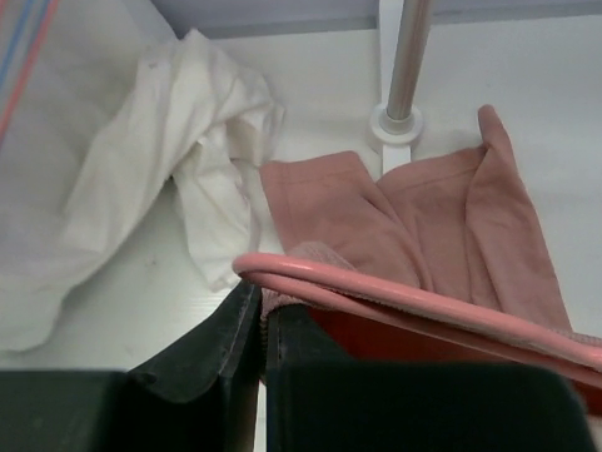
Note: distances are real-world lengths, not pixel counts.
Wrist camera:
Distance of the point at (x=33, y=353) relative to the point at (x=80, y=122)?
around 229mm
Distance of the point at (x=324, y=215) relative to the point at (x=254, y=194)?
around 82mm
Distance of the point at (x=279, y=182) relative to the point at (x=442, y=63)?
around 247mm
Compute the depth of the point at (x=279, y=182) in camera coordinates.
around 509mm
